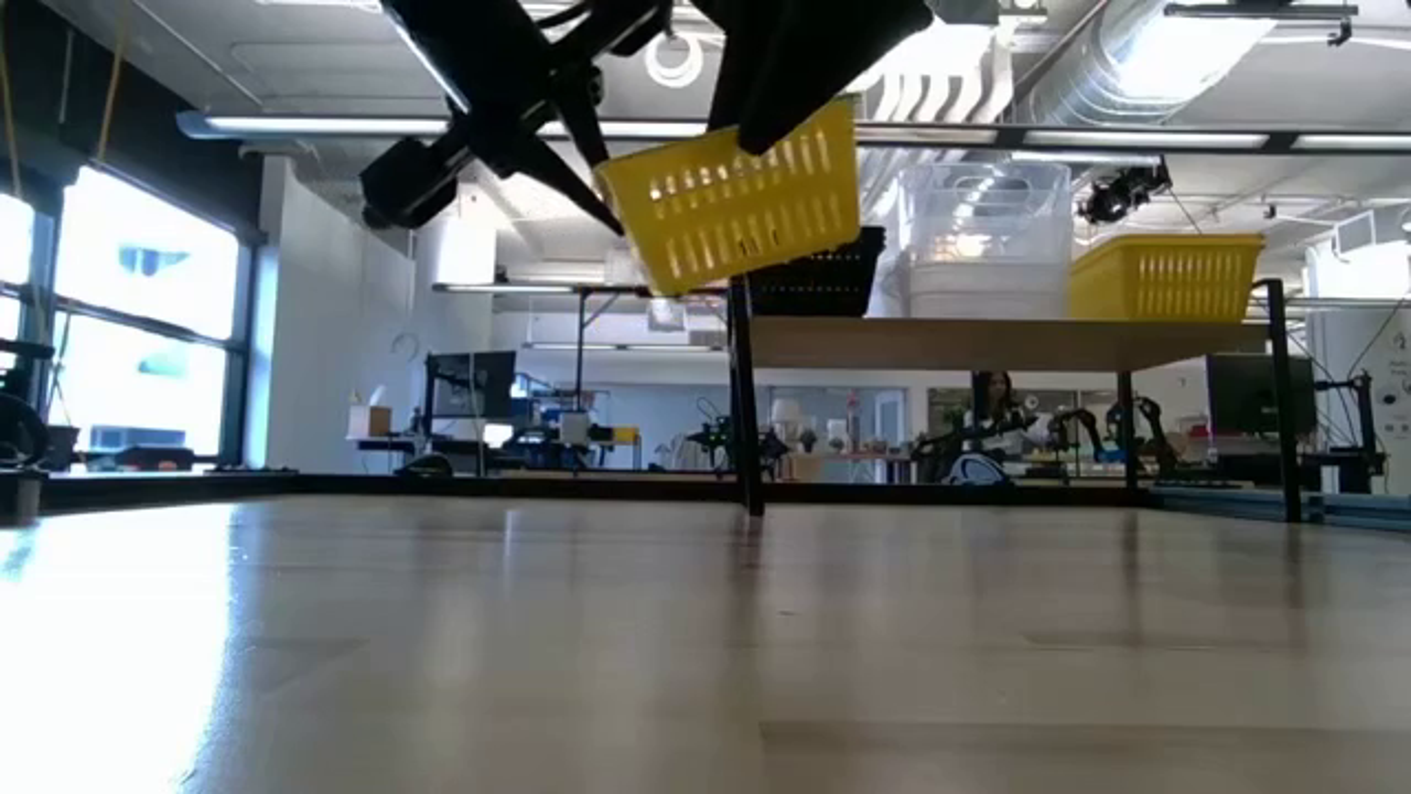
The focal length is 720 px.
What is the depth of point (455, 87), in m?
0.363
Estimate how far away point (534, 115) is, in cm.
44.3
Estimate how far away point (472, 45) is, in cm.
34.7
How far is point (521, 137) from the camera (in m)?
0.356
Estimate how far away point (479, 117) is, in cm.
35.6
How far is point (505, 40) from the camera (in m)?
0.348
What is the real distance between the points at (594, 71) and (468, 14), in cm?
6.4
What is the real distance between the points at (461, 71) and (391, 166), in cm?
5.8
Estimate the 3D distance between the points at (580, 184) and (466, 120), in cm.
6.7
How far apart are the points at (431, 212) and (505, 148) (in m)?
0.078
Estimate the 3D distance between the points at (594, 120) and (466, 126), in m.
0.063
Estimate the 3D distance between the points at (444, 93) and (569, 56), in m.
0.099
